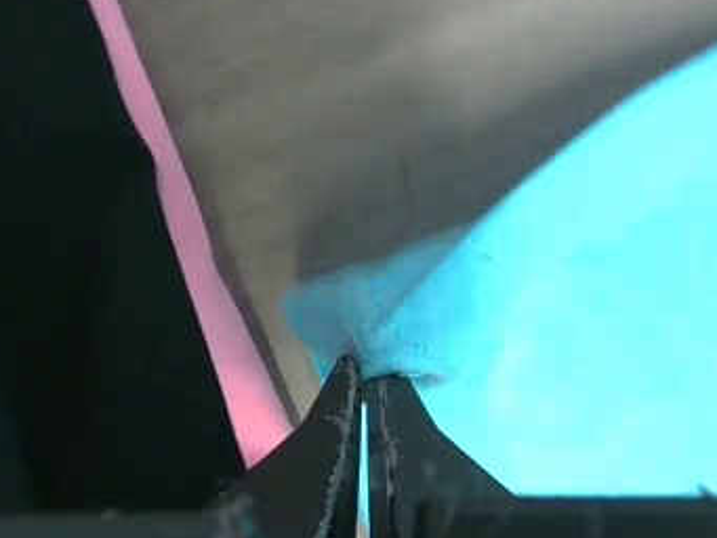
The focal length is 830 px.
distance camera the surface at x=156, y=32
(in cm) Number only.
17.7

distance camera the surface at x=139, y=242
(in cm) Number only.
13.1

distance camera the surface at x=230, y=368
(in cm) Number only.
18.0

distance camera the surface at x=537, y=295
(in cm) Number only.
15.4

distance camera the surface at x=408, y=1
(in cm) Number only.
17.0

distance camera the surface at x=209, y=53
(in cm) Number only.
17.7

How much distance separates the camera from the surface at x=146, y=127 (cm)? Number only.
17.5

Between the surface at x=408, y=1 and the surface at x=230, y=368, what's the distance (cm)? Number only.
8.6

